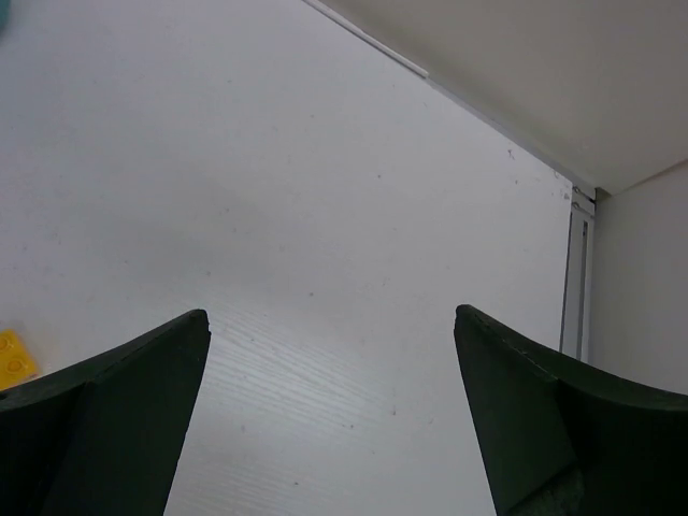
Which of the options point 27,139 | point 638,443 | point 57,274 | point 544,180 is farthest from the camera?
point 544,180

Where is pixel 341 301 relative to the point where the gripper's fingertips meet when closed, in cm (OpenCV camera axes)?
(0.1, 1.7, 22.8)

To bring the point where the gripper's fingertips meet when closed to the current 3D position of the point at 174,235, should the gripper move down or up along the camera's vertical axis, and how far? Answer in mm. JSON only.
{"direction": "up", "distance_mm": 39}

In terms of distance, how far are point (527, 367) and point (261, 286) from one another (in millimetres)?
284

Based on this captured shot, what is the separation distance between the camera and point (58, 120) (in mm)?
331

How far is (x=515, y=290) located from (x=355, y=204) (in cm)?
20.5

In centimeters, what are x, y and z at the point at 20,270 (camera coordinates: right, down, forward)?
(-22.2, 0.6, 28.6)

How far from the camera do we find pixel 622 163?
566mm

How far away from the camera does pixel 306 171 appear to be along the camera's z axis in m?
0.410

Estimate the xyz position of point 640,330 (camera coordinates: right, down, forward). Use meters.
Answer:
(0.334, 0.079, 0.477)

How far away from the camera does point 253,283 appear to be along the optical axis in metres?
0.350

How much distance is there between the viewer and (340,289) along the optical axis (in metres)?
0.380

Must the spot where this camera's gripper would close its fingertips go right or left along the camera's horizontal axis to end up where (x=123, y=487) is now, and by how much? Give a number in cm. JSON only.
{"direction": "left", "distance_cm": 4.3}

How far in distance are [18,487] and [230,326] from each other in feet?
0.885

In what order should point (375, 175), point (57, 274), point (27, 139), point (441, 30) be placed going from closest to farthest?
point (57, 274), point (27, 139), point (375, 175), point (441, 30)

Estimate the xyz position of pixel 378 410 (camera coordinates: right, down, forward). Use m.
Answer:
(0.027, 0.125, 0.356)

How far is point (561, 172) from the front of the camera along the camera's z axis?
0.584m

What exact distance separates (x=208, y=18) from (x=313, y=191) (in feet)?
0.692

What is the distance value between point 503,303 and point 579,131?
271 mm

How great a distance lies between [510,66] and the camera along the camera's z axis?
0.507 meters

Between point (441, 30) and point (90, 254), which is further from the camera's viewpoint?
point (441, 30)

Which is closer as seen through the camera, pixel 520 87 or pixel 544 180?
pixel 520 87

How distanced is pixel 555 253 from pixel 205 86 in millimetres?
435

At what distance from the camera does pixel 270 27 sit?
17.96 inches

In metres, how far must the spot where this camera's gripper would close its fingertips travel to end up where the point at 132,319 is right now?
0.215

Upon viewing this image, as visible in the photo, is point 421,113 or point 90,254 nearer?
point 90,254

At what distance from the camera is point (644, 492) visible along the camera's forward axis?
0.058 meters
